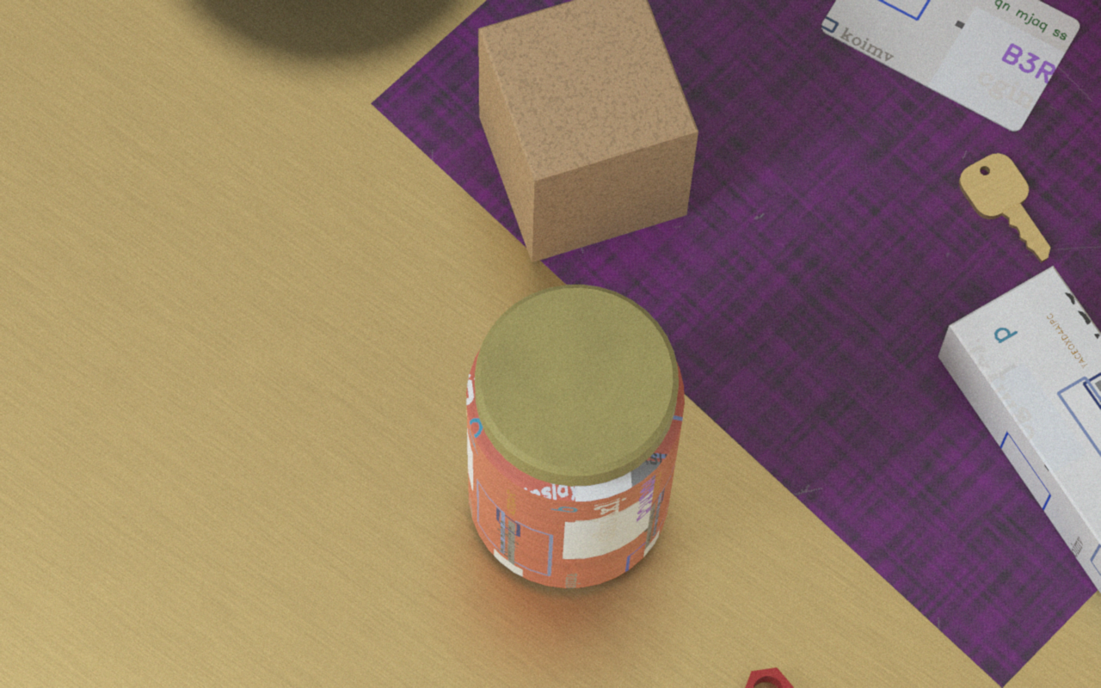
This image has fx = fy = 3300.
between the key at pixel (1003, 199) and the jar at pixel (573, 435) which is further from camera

The key.

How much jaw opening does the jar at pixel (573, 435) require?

About 7 cm.

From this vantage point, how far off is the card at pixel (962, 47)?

About 126 cm.

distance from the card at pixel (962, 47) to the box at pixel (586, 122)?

About 18 cm.

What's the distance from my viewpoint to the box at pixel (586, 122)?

About 117 cm.

